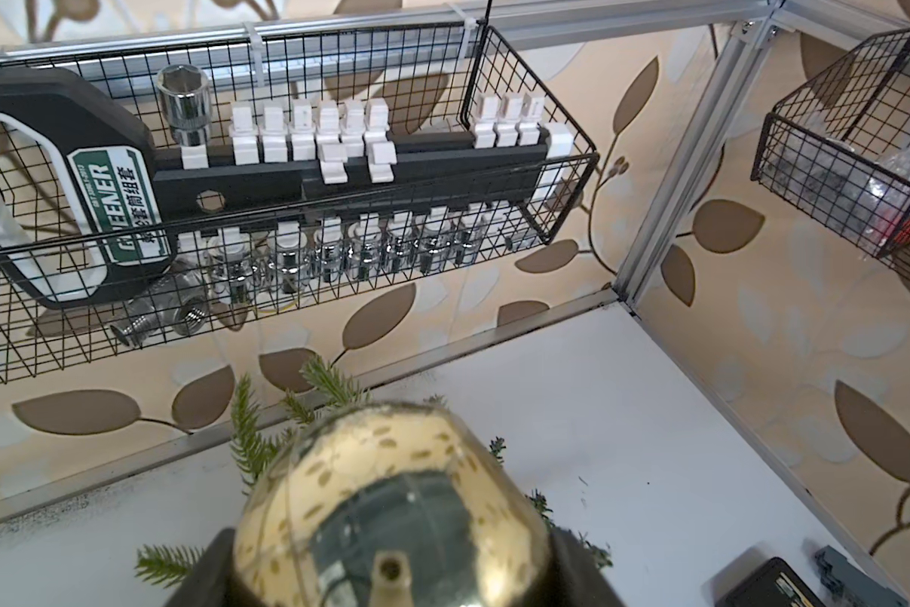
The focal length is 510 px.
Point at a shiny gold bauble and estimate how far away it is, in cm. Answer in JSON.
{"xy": [391, 545], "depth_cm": 7.0}
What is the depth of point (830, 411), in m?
0.598
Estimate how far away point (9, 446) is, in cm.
51.1
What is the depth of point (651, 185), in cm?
69.1
